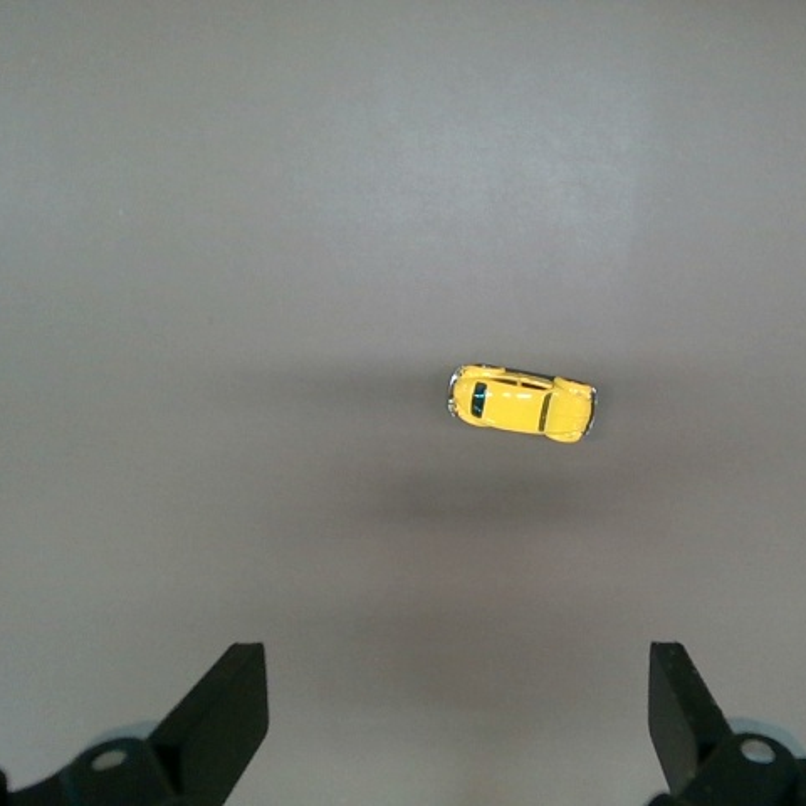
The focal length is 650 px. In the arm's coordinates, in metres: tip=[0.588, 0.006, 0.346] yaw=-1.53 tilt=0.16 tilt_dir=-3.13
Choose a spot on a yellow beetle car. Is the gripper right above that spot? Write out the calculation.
Yellow beetle car: at (504, 398)
Where the gripper would land: (488, 384)
Offset right in the picture ~ 0.012 m
Offset up in the picture ~ -0.010 m
Picture right, in the arm's axes = (cos(yaw), sin(yaw)) = (cos(-1.53), sin(-1.53)) = (0.041, -0.999)
Picture up, in the arm's axes = (-sin(yaw), cos(yaw)) = (0.999, 0.041)
Move = offset right * picture right + offset up * picture up = 0.012 * (0.041, -0.999) + (-0.010) * (0.999, 0.041) = (-0.009, -0.012) m
Target = tip + move = (0.588, 0.006) + (-0.009, -0.012) = (0.579, -0.006) m
Distance to move = sqrt((-0.009)**2 + (-0.012)**2) = 0.015 m
Lined up (within 0.02 m)? 0.015 < 0.02, so yes
